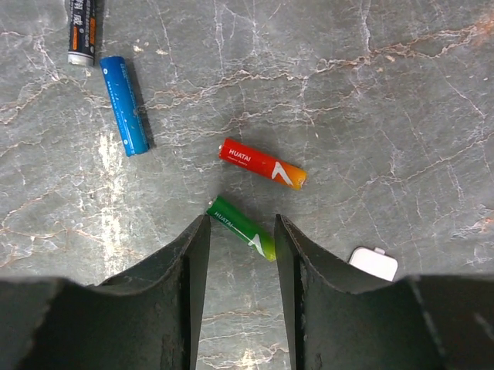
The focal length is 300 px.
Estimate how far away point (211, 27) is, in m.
0.14
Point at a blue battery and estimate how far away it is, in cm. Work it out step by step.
Location: (116, 73)
Edges: (110, 57), (138, 154)
Apparent size = √((138 − 110)² + (154 − 57)²) = 101 px
True size ≈ 4.2 cm
Depth = focal length × true size ÷ apparent size = 300 × 4.2 ÷ 101 = 12.5 cm
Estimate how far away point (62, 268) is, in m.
0.15
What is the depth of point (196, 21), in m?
0.14
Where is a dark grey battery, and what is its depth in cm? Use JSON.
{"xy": [78, 26], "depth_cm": 12.4}
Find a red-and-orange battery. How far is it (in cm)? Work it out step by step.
Location: (234, 152)
Edges: (220, 146), (303, 182)
Apparent size = √((303 − 220)² + (182 − 146)²) = 90 px
True size ≈ 4.2 cm
Depth = focal length × true size ÷ apparent size = 300 × 4.2 ÷ 90 = 14.0 cm
